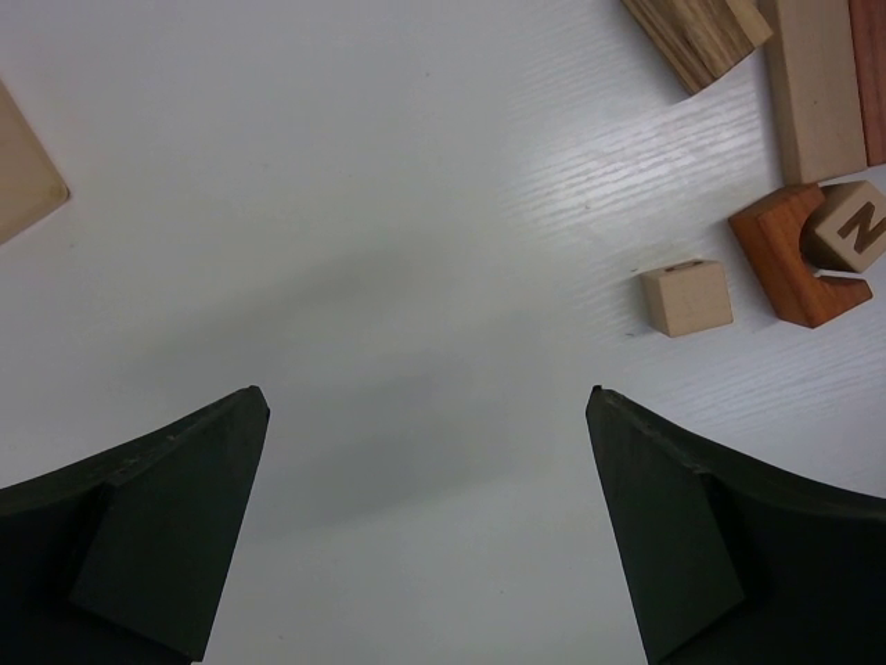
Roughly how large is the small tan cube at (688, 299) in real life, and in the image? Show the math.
Actual size: about 3.2 cm
Endpoints: (680, 265), (696, 332)
Size in the image = sqrt((696 - 680)^2 + (332 - 265)^2) = 69 px
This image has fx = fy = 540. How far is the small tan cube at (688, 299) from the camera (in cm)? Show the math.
Depth = focal length * actual size / size in the image = 540 * 3.2 / 69 = 25.0 cm
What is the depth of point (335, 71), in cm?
26.8
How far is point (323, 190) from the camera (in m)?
0.28
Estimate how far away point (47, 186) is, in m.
0.27
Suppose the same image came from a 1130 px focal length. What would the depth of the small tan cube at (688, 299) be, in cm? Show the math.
Depth = focal length * actual size / size in the image = 1130 * 3.2 / 69 = 52.4 cm
